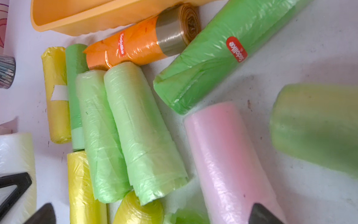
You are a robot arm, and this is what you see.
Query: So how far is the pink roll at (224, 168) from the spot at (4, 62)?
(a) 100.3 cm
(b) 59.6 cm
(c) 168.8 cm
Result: b
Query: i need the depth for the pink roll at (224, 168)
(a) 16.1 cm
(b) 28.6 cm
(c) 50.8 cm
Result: a
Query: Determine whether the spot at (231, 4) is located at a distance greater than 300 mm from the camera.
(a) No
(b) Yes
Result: a
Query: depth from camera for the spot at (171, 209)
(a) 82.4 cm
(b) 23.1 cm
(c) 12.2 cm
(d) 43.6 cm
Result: b
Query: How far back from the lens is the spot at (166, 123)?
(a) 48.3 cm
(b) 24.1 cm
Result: b
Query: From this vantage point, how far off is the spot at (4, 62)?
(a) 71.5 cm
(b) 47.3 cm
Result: b
